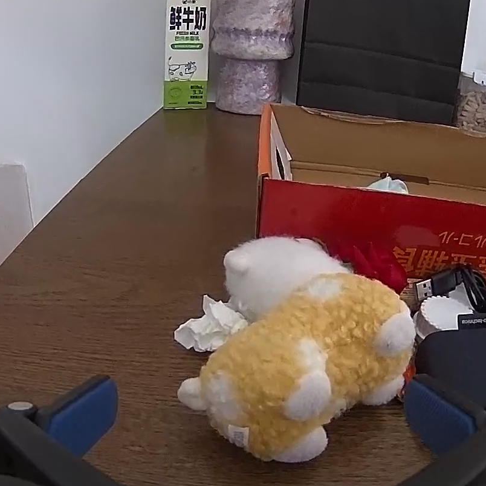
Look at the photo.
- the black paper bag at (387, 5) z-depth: 23.0 inches
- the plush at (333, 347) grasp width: 2.1 inches
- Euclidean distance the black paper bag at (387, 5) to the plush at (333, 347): 24.1 inches
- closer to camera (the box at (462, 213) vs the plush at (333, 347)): the plush
